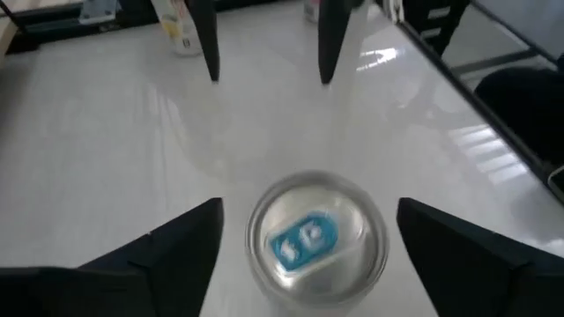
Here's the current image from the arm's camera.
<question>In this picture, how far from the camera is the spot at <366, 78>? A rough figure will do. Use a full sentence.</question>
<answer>The scene depth at the spot at <366, 78> is 38cm.</answer>
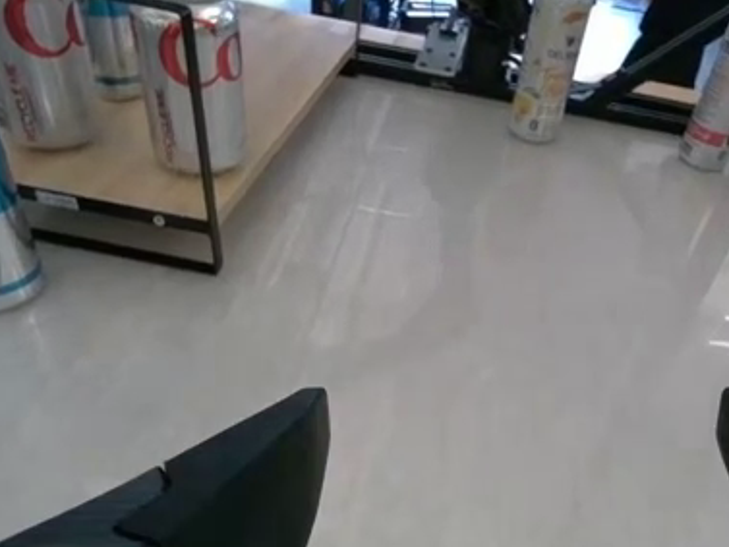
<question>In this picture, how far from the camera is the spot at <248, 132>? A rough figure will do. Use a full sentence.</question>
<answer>The scene depth at the spot at <248, 132> is 55cm.</answer>
